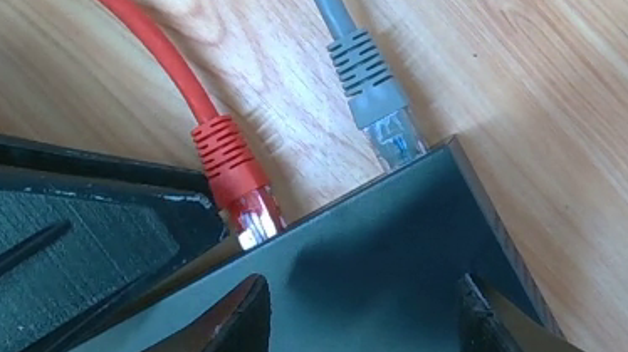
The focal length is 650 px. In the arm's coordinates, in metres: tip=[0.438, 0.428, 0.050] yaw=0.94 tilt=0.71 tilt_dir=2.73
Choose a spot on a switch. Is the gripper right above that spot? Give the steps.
Switch: at (360, 304)
Spot straight below the gripper: (369, 280)
Gap right in the picture ≈ -0.002 m
Gap up in the picture ≈ -0.007 m
Picture right, in the arm's axes = (cos(yaw), sin(yaw)) = (cos(0.94), sin(0.94)) = (0.590, 0.808)
Picture up, in the arm's axes = (-sin(yaw), cos(yaw)) = (-0.808, 0.590)
Move = gap right · picture right + gap up · picture up = -0.002 · (0.590, 0.808) + (-0.007) · (-0.808, 0.590) = (0.004, -0.006) m
New position = tip + move = (0.438, 0.428) + (0.004, -0.006) = (0.442, 0.422) m
Length of the move = √(0.004² + (-0.006)²) = 0.007 m
Lined up (within 0.02 m)? 0.007 < 0.02, so yes
